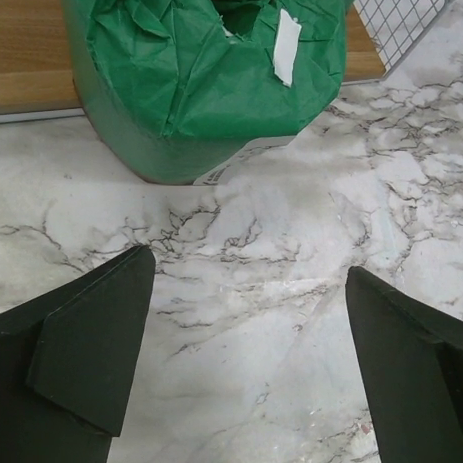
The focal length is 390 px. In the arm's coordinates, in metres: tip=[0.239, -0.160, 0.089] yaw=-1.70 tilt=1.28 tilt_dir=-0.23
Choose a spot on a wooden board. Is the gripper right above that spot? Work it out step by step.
Wooden board: at (2, 47)
Going straight down, the gripper lands at: (204, 310)
Offset right in the picture ≈ -0.123 m
Offset up in the picture ≈ 0.133 m
Picture right, in the arm's axes = (cos(yaw), sin(yaw)) = (cos(-1.70), sin(-1.70)) = (-0.129, -0.992)
Picture up, in the arm's axes = (-sin(yaw), cos(yaw)) = (0.992, -0.129)
Move = offset right * picture right + offset up * picture up = -0.123 * (-0.129, -0.992) + 0.133 * (0.992, -0.129) = (0.148, 0.105) m
Target = tip + move = (0.239, -0.160) + (0.148, 0.105) = (0.387, -0.055) m
Distance to move = sqrt(0.148^2 + 0.105^2) = 0.181 m
Lined up (within 0.02 m)? 0.181 >= 0.02, so no
